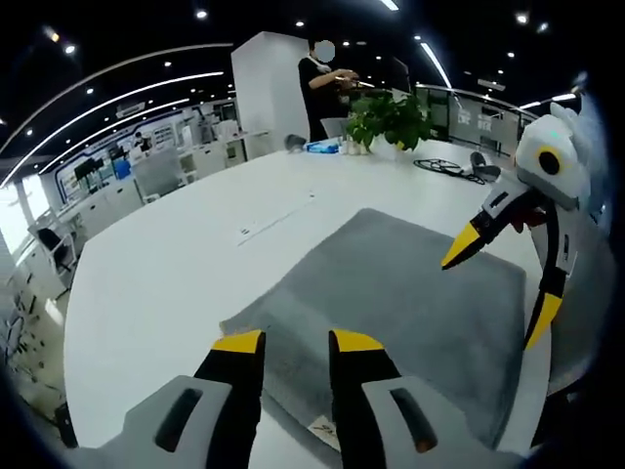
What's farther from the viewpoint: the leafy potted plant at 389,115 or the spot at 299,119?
the spot at 299,119
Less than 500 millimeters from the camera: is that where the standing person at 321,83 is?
no
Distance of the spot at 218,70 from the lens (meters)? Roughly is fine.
3.69 meters
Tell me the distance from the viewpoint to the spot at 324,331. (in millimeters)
199 millimeters
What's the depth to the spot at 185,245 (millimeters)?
383 millimeters
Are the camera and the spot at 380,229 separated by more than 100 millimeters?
yes
